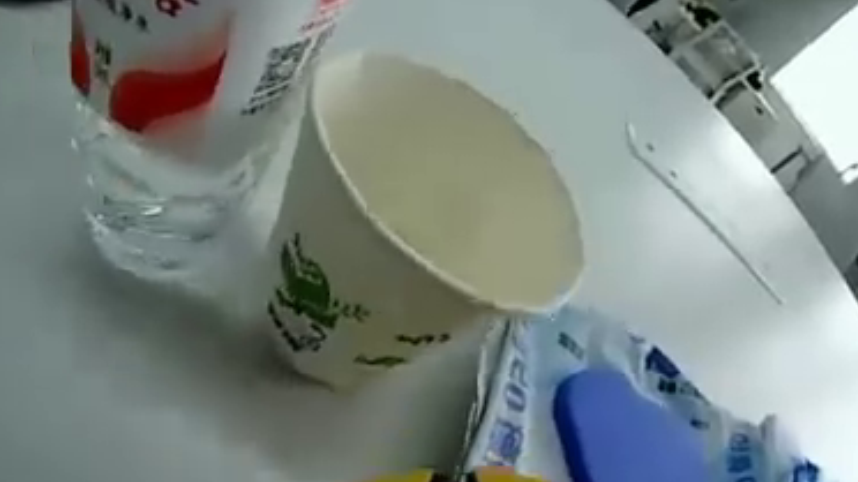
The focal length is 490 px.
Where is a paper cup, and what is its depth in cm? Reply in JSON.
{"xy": [377, 234], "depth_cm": 8.4}
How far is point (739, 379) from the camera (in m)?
0.317
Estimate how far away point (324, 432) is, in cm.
13.8
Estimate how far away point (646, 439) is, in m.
0.200
